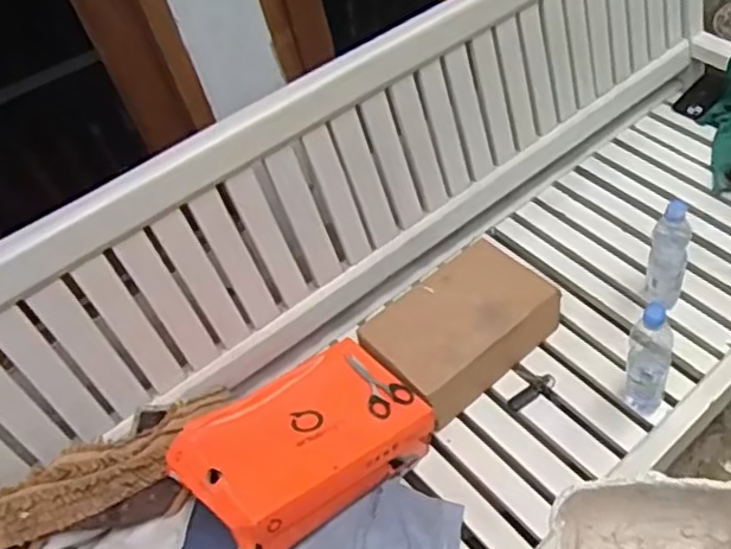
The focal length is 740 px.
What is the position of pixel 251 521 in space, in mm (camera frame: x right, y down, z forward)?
(-151, 340, 1054)

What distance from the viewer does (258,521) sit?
3.381 feet

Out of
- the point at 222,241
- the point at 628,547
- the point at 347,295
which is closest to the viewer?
the point at 628,547

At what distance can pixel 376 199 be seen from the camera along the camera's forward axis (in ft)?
4.59

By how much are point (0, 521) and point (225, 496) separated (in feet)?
1.03

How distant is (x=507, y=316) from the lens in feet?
4.16

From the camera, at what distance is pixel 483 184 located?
1.52 metres

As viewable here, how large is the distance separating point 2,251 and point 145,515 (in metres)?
0.45

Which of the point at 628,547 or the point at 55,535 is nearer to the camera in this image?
the point at 628,547

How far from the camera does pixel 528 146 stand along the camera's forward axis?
155.5 cm

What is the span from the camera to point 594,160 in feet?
5.66

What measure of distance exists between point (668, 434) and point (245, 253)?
0.78 m

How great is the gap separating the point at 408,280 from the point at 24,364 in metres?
0.69

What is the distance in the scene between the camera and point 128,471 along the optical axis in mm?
1159

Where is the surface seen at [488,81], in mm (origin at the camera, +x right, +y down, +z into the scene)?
(245, -380, 1425)

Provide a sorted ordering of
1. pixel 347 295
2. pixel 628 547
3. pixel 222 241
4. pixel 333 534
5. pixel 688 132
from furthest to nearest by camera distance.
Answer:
pixel 688 132
pixel 347 295
pixel 222 241
pixel 333 534
pixel 628 547

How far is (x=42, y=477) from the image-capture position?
1149 millimetres

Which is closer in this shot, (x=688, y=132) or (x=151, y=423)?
(x=151, y=423)

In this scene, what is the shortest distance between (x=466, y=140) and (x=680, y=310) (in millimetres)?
538

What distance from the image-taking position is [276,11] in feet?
4.45

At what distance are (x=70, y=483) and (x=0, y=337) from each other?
0.27 meters

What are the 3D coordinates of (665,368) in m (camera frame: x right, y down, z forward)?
(0.491, 0.154, 1.145)

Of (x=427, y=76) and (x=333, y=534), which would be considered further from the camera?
(x=427, y=76)
